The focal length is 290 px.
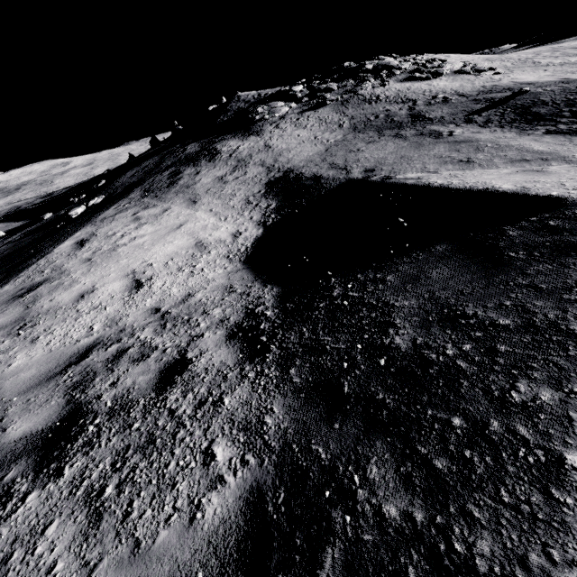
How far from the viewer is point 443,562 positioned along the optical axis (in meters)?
1.36

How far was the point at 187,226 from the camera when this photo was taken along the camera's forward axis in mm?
9172

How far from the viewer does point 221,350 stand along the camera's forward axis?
3.75m

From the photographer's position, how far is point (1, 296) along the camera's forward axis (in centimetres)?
687

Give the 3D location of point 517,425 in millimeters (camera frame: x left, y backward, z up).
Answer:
(-1385, -1748, -833)

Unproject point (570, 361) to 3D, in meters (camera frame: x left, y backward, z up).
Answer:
(-1.92, -1.96, -0.50)

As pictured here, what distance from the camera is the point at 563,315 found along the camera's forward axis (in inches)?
91.1

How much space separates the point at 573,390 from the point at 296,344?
2.38 m

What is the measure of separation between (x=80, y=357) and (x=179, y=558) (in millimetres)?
3623

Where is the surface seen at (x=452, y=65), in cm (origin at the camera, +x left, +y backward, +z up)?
(-1214, -2141, 1656)

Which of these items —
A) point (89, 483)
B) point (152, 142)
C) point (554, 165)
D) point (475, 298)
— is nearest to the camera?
point (89, 483)

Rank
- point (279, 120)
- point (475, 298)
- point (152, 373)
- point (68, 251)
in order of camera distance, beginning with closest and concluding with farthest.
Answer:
point (475, 298) → point (152, 373) → point (68, 251) → point (279, 120)

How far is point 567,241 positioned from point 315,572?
3875 mm

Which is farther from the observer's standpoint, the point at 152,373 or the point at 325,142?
the point at 325,142

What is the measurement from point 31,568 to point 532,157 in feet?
34.9

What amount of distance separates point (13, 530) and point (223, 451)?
1.54 meters

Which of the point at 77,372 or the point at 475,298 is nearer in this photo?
the point at 475,298

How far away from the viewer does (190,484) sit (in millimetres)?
2141

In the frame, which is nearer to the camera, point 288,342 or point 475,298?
point 475,298

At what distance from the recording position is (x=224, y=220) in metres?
9.65

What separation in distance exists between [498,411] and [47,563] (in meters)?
3.05

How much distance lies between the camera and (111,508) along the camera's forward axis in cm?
209

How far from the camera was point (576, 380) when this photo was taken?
72.6 inches
